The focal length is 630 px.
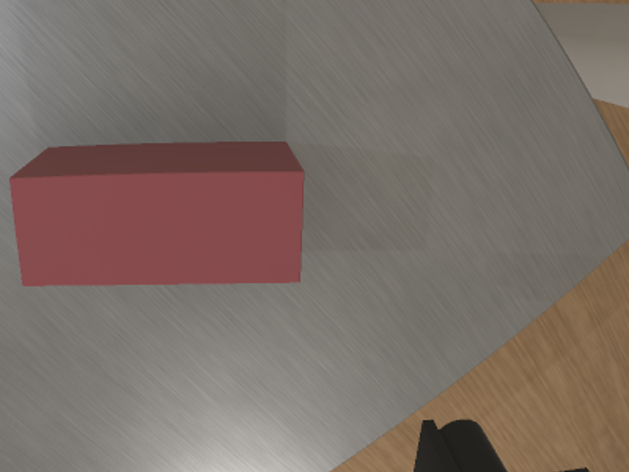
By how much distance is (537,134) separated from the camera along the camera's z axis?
0.272 metres

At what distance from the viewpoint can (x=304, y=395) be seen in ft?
0.978

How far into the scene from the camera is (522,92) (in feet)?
0.868

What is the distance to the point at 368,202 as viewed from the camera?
0.271 metres

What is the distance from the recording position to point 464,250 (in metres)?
0.285

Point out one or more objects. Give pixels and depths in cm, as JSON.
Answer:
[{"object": "block", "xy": [159, 214], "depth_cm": 20.3}]

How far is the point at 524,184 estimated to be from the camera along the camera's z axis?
0.915 feet
